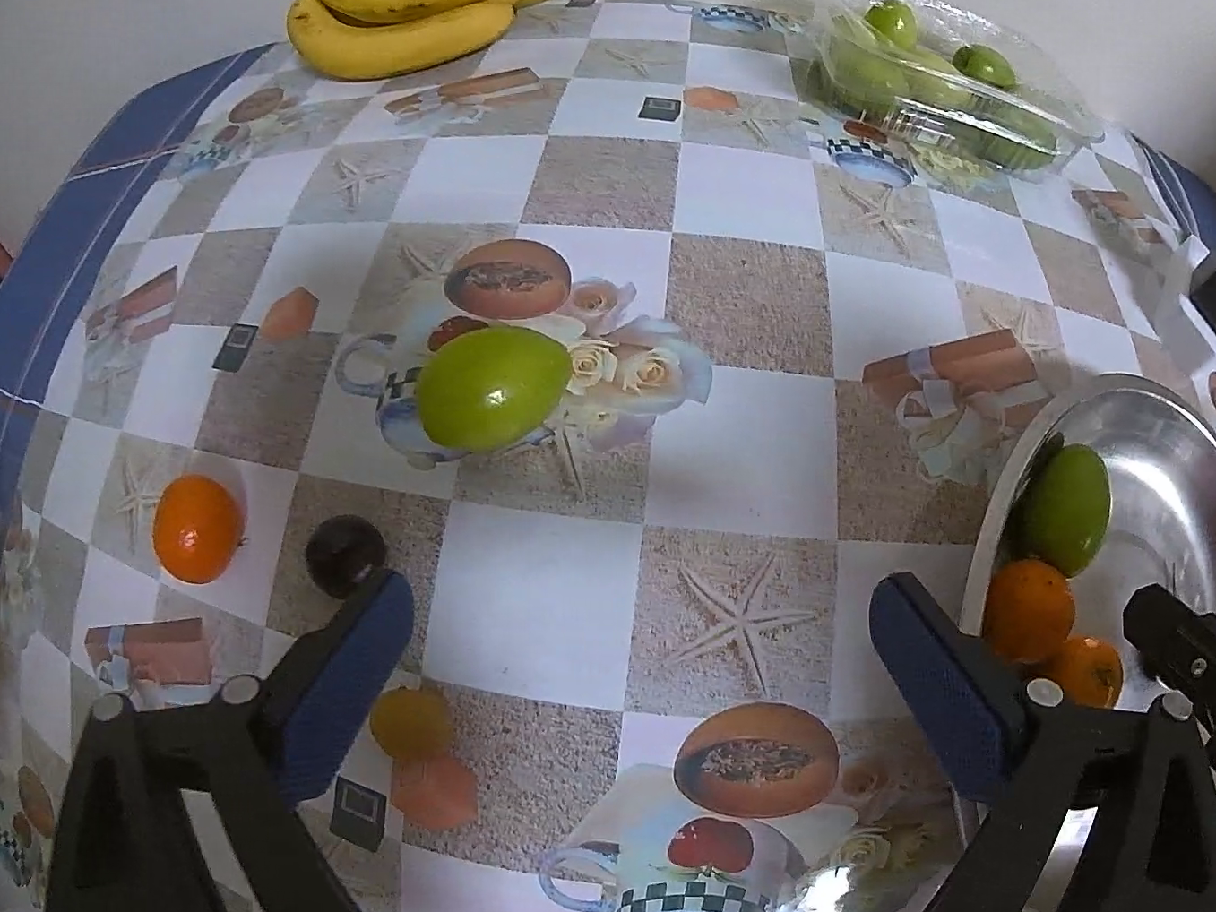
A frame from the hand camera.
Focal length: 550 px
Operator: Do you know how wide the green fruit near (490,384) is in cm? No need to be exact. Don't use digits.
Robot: Five centimetres
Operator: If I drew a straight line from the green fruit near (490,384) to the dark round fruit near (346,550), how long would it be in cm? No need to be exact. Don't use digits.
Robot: Seven centimetres
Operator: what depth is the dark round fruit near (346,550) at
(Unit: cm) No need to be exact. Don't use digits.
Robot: Fifteen centimetres
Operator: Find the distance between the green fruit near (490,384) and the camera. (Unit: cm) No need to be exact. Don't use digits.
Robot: Sixteen centimetres
